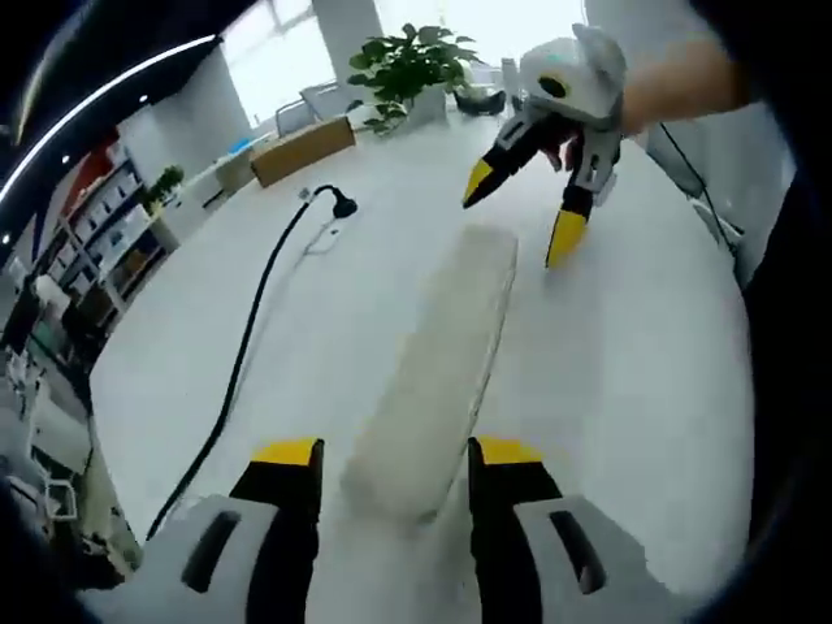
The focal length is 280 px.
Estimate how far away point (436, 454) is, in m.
0.14
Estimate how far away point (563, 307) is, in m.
0.20
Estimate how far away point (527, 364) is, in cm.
18.1
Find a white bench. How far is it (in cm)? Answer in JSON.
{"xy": [611, 390], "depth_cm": 14.8}
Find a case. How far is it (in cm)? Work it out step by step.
Location: (436, 373)
Edges: (400, 357), (483, 393)
Apparent span = sqrt((483 - 400)**2 + (393 - 357)**2) = 90 px
Real span ~ 6.1 cm
Depth = focal length * real span / apparent span = 280 * 6.1 / 90 = 19.0 cm
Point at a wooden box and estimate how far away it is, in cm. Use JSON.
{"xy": [302, 147], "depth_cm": 60.8}
